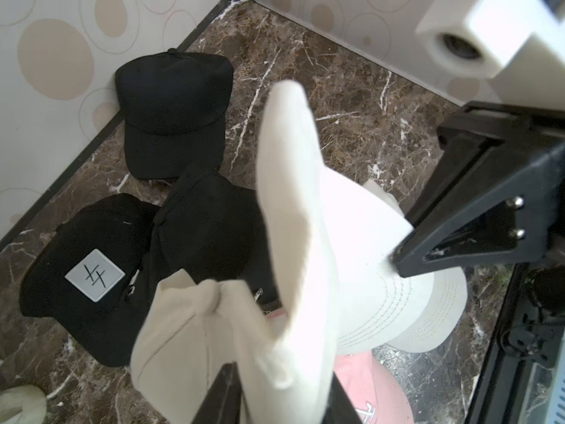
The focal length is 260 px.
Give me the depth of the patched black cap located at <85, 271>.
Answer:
I'd say 0.334 meters.
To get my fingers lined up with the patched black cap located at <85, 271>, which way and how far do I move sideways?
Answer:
Probably 0.247 meters left.
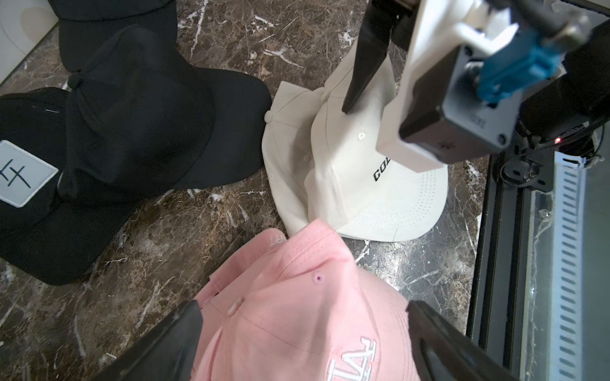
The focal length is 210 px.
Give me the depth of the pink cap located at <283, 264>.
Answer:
I'd say 0.150 meters.
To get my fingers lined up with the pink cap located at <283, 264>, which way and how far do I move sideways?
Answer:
Probably 0.013 meters left.
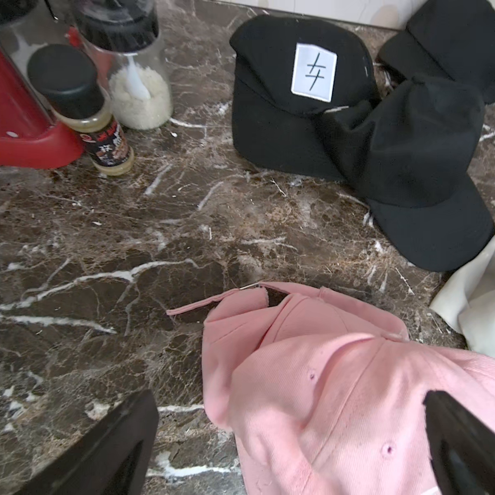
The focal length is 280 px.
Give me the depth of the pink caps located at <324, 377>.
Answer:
I'd say 0.157 meters.
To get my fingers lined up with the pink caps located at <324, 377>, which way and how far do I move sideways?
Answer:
Probably 0.020 meters right.
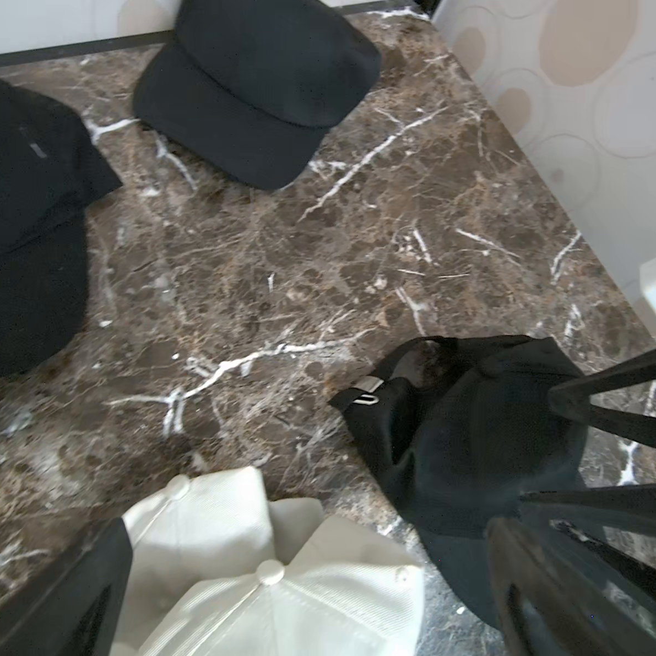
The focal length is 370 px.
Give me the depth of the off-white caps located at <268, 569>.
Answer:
I'd say 0.192 meters.
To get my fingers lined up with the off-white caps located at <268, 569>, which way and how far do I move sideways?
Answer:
Probably 0.019 meters left.
